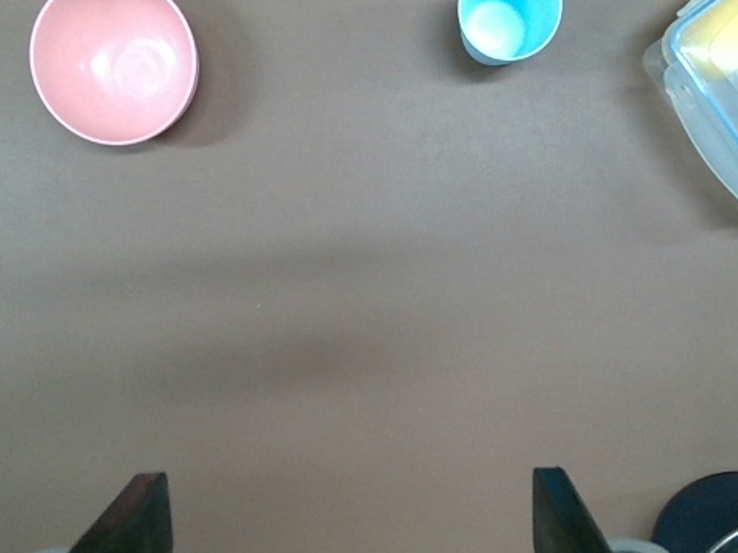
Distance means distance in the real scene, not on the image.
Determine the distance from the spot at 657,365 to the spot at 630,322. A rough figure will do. 5 cm.
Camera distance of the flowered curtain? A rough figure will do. Not in frame.
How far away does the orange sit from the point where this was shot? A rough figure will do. No orange in view.
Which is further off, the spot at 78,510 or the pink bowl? The spot at 78,510.
